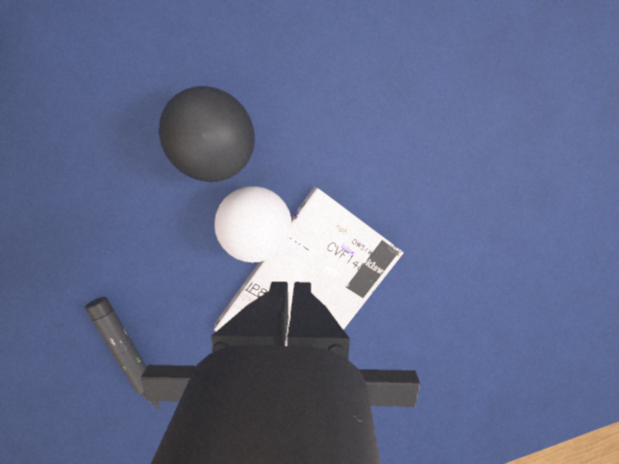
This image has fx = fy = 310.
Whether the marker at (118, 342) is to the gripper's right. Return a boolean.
false
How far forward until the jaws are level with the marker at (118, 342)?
It's 11.0 cm.
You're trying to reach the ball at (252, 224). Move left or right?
Left, I think.
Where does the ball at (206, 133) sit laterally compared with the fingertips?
About 6.4 cm to the left.
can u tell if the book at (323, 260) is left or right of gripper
Going by the photo, right.
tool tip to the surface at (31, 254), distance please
Roughly 27.2 cm.
